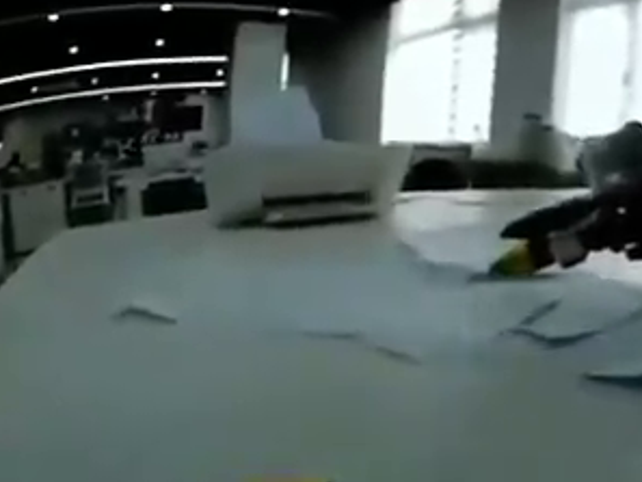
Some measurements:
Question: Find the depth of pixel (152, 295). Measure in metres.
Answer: 0.609 metres.

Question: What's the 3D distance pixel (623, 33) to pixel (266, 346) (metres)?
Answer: 3.091 metres.

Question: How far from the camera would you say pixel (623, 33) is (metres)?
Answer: 2.307 metres.

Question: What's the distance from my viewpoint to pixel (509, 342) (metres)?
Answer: 0.355 metres.

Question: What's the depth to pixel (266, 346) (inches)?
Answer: 15.8 inches.

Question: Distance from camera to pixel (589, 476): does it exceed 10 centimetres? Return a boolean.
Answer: True

